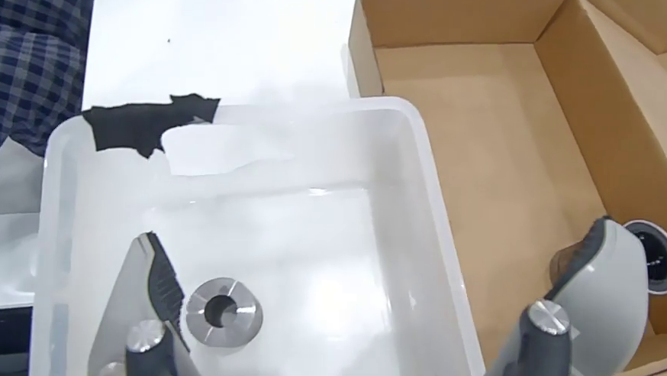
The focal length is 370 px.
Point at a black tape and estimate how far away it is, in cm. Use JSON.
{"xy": [136, 127], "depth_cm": 19.0}
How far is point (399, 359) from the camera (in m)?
0.26
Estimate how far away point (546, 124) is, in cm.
35.0
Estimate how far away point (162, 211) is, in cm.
26.6
